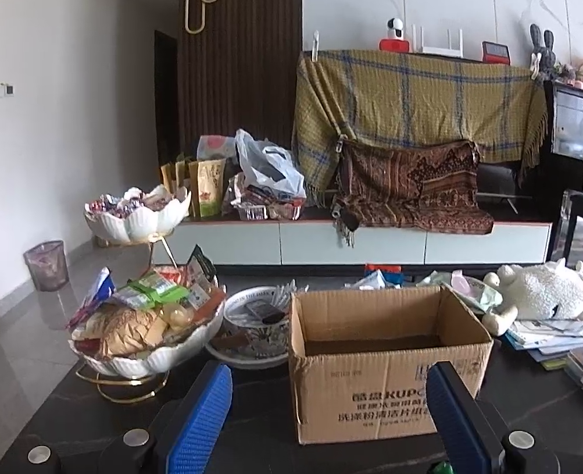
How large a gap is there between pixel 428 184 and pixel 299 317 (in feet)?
4.519

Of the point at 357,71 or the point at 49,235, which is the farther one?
the point at 49,235

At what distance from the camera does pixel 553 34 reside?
4.699 feet

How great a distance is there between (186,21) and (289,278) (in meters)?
1.453

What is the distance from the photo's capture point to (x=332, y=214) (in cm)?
159.1

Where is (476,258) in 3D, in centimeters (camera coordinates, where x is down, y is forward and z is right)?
(8.6, 149.4, 84.6)

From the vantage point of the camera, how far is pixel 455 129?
5.072 feet

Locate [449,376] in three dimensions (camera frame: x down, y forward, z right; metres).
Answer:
(0.042, 0.096, 0.048)

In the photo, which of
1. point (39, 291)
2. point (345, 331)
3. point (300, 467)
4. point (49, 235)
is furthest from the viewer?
point (49, 235)

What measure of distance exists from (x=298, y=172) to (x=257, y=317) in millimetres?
1145

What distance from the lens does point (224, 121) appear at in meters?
1.840

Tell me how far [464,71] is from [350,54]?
21.89 inches

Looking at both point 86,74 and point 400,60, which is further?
point 86,74

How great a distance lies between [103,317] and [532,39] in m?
2.244

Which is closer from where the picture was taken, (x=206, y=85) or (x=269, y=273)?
(x=269, y=273)

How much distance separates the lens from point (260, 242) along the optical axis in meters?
1.594

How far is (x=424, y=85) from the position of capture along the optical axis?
59.48 inches

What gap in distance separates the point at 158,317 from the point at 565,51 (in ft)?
7.777

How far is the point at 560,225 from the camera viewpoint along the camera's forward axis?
4.539ft

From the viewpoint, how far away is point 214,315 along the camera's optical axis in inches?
20.11

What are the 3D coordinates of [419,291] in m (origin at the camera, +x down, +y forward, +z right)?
(0.076, 0.486, 0.183)

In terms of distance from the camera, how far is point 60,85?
213.6 centimetres

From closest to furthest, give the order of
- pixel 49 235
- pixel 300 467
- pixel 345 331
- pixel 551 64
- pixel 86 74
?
pixel 300 467 → pixel 345 331 → pixel 551 64 → pixel 49 235 → pixel 86 74
